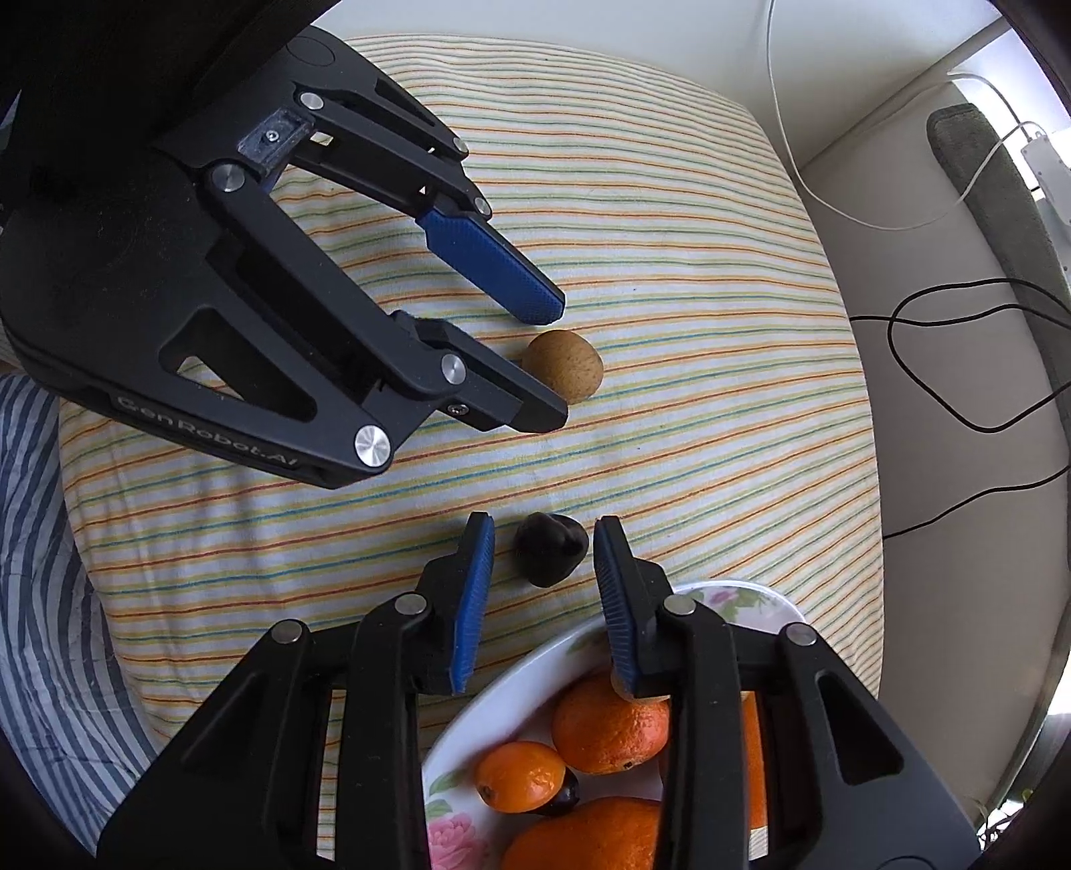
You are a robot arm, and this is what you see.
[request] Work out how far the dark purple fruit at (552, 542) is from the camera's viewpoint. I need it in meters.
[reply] 0.118 meters
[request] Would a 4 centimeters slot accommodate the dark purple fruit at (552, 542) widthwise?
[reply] yes
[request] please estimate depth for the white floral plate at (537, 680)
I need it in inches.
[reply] 3.9 inches
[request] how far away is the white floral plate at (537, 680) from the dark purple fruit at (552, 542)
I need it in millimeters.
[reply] 42 millimeters
